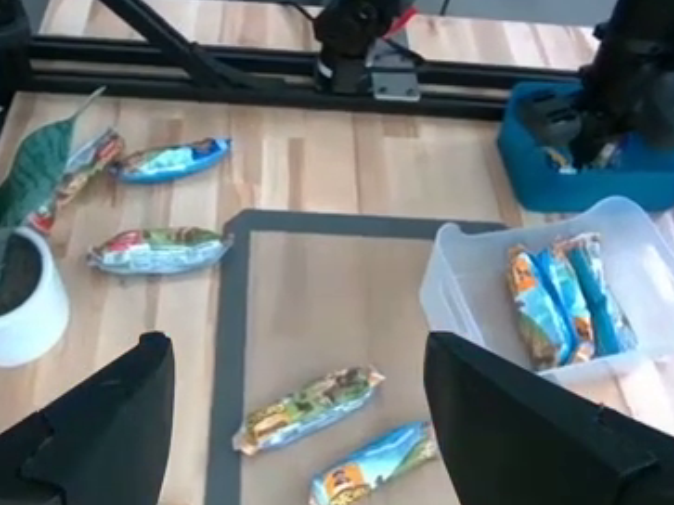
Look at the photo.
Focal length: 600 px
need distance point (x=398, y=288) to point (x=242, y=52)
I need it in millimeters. Approximately 331 millimeters
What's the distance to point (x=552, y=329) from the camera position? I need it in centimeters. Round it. Approximately 53 centimeters
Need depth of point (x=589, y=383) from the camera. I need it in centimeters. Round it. Approximately 55 centimeters
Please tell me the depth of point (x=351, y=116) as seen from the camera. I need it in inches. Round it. Approximately 27 inches
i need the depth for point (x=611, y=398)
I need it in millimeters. Approximately 542 millimeters
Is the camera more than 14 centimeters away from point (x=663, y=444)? No
